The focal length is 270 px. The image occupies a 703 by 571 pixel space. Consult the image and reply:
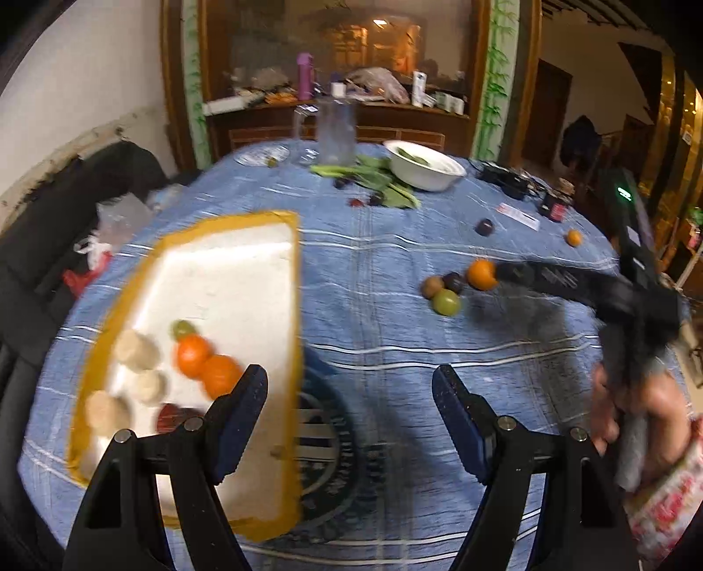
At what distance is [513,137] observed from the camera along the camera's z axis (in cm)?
95.2

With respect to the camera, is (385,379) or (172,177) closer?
(385,379)

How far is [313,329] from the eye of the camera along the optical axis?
9.06 inches

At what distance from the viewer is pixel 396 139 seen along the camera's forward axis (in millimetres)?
1004

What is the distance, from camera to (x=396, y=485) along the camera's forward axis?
137mm

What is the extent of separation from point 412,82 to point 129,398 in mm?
1324

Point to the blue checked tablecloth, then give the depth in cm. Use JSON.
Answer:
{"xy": [373, 272], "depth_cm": 28.4}

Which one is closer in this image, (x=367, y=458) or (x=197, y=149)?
(x=367, y=458)

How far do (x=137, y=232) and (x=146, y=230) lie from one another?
0.080ft

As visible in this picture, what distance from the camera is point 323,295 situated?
0.847 feet

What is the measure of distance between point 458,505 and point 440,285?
195 mm

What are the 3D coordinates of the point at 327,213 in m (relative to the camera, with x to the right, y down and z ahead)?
(-0.030, -0.106, 0.334)

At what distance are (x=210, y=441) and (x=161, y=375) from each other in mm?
164

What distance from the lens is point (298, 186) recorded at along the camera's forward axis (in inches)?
17.11

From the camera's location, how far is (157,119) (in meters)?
1.021

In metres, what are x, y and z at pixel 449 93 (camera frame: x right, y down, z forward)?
(0.452, -0.921, 0.914)

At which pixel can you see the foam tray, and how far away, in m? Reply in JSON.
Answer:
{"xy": [228, 264], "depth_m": 0.286}

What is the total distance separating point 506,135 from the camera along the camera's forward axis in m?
1.001
